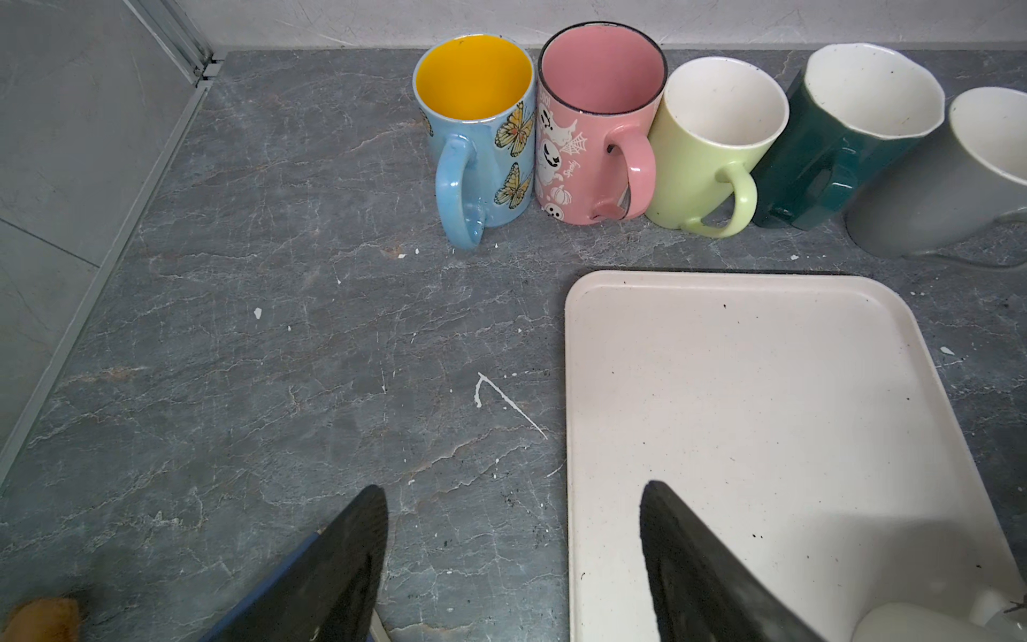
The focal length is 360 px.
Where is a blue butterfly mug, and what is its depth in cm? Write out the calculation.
Pixel: (476, 72)
Edge pixels: (430, 150), (533, 129)
Span in pixels = √((533 - 430)² + (150 - 129)²) = 105 px
Real span ≈ 7.5 cm
Depth = focal length · real span / span in pixels = 360 · 7.5 / 105 = 25.7 cm
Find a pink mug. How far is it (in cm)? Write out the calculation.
Pixel: (600, 61)
Edge pixels: (537, 121), (650, 125)
Span in pixels = √((650 - 537)² + (125 - 121)²) = 113 px
Real span ≈ 7.7 cm
Depth = focal length · real span / span in pixels = 360 · 7.7 / 113 = 24.5 cm
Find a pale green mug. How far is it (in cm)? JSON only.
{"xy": [722, 116], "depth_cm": 28.3}
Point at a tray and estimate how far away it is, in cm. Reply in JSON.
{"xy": [754, 389], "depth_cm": 27.1}
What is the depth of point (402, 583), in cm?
23.4
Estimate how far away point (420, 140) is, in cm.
38.1
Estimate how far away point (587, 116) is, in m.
0.229
